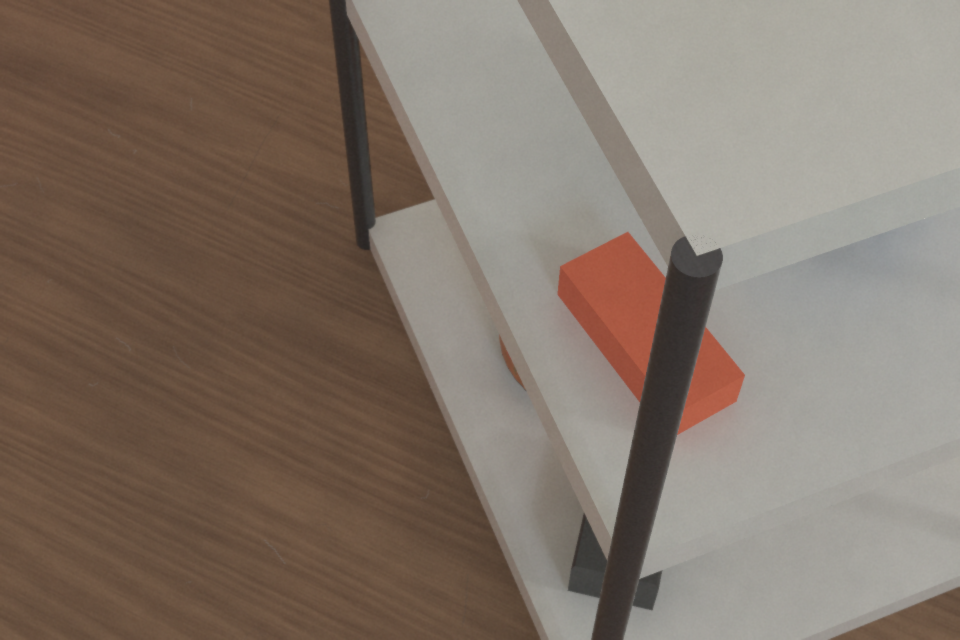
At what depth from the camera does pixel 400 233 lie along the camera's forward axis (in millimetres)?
611

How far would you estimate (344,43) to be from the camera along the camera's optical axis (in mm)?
516

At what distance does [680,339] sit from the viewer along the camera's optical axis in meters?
0.275

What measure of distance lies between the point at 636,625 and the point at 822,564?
74mm

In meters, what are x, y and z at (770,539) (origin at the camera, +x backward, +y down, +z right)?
(-0.538, 0.082, 0.108)

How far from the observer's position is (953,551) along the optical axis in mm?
536

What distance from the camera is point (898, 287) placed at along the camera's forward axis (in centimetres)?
42.7

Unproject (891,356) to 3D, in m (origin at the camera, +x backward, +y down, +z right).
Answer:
(-0.415, 0.010, 0.118)

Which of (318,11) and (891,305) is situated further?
(318,11)

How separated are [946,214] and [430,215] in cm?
24.0

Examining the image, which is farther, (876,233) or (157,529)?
(157,529)

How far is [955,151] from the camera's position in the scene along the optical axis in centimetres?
27.2

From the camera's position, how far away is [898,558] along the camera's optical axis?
1.754 ft

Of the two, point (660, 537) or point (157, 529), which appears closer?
point (660, 537)

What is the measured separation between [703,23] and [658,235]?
0.153 ft

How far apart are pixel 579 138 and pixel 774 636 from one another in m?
0.196

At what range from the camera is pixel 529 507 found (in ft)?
1.787
